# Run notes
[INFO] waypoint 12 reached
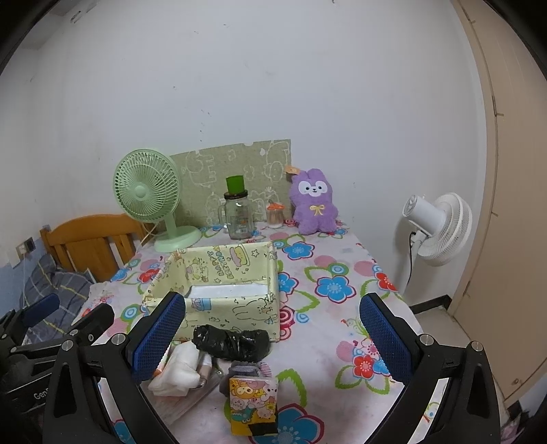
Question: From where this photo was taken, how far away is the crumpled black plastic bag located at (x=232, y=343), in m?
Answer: 0.24 meters

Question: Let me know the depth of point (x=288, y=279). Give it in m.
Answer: 0.43 meters

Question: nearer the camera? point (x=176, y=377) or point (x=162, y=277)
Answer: point (x=176, y=377)

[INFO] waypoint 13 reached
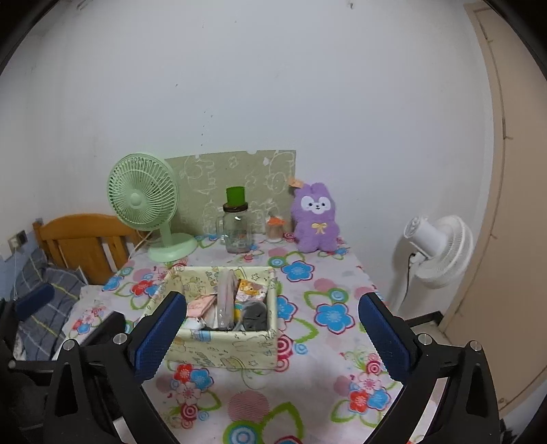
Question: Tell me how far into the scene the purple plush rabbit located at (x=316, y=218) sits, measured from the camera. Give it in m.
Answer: 0.59 meters

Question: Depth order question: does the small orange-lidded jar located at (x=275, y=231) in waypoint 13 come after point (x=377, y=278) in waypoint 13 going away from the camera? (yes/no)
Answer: no

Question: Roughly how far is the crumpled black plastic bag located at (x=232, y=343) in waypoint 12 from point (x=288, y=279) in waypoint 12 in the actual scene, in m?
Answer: 0.21 meters

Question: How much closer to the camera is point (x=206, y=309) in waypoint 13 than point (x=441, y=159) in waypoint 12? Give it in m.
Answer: 0.34 meters

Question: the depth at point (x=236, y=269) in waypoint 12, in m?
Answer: 0.40 meters

